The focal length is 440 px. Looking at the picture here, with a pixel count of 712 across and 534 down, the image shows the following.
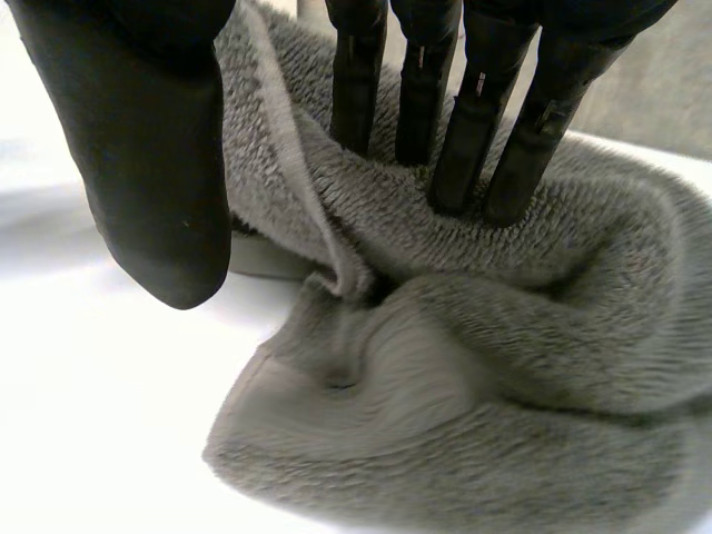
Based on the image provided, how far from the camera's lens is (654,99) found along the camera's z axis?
1.778 ft

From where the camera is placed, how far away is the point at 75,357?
0.204m

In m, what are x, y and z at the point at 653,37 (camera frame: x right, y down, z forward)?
(0.362, -0.271, 0.521)

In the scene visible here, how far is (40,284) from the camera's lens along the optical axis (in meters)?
0.240

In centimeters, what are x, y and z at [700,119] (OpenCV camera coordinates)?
(41.7, -17.2, 51.9)

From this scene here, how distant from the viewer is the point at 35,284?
240 mm

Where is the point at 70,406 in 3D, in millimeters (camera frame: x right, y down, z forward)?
(-121, 62, 187)

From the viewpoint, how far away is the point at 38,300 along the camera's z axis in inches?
9.08

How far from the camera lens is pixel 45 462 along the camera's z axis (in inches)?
6.67

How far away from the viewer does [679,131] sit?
1.763ft

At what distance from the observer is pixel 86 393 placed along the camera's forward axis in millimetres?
191

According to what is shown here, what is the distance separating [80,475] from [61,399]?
0.038m

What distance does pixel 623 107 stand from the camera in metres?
0.566
